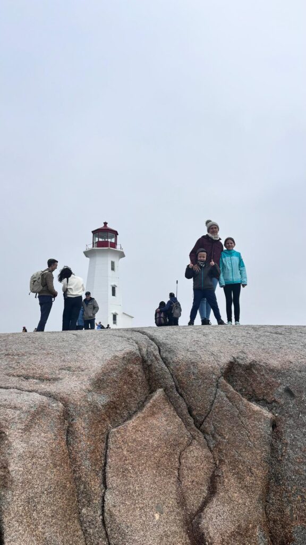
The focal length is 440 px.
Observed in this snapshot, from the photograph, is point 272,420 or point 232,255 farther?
point 232,255

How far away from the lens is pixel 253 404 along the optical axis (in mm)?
6754

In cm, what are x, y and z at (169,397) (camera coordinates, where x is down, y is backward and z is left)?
(191, -675, -26)

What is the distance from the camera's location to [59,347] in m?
7.05

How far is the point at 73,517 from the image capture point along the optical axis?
5.06m

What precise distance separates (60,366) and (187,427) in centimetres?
206

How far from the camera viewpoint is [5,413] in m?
5.27

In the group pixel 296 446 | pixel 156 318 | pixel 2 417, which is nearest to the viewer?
pixel 2 417

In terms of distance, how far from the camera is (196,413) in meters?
6.63

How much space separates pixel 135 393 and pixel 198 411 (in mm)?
998

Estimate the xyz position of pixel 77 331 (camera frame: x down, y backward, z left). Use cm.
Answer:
(112, -841, 144)

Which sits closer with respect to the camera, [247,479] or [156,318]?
[247,479]

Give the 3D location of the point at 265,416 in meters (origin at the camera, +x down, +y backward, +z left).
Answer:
(2.14, -6.57, -1.68)

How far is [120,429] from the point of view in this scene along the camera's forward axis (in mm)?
5996

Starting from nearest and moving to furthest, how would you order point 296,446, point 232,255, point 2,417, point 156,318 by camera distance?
point 2,417 < point 296,446 < point 232,255 < point 156,318

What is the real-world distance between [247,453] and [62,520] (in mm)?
2676

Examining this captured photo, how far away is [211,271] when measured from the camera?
1114 cm

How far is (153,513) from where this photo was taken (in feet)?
17.5

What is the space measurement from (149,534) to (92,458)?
1099 millimetres

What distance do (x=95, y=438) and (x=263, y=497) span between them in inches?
94.2

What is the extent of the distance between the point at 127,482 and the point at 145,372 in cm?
185

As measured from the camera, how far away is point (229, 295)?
36.7 feet
